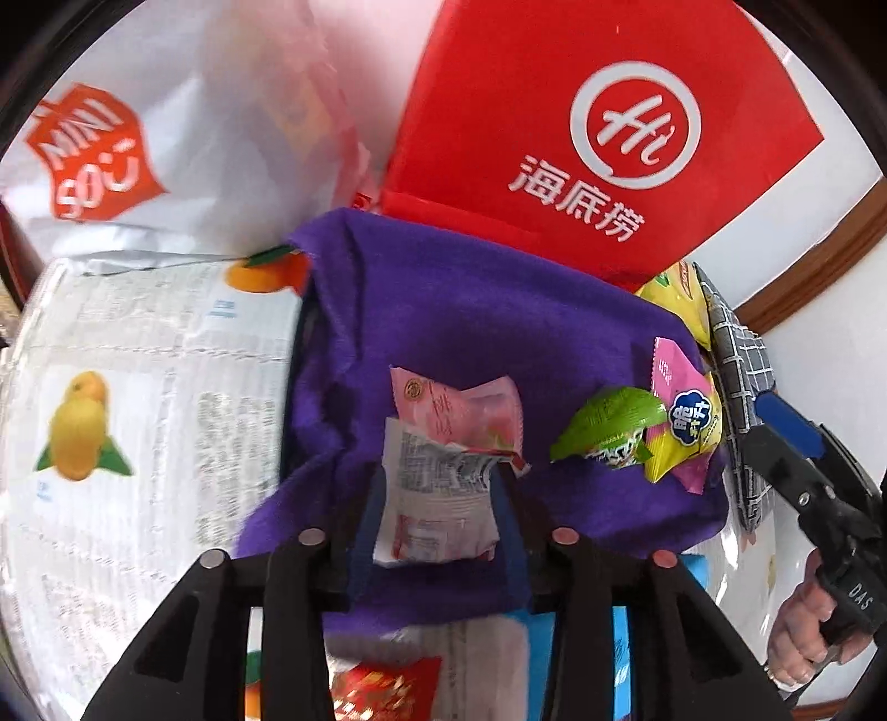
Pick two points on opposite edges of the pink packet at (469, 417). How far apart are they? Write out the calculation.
Physical size ≈ 6.1 cm
Edges: (397, 412), (523, 422)
Size in the image = sqrt((523 - 397)^2 + (422 - 412)^2) = 126 px
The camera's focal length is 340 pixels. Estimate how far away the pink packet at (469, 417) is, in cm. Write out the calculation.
Depth = focal length * physical size / size in the image = 340 * 6.1 / 126 = 16.5 cm
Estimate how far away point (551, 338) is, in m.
0.24
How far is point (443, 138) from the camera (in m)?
0.14
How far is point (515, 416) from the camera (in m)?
0.16
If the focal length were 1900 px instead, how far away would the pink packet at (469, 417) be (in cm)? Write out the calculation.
Depth = focal length * physical size / size in the image = 1900 * 6.1 / 126 = 92.0 cm
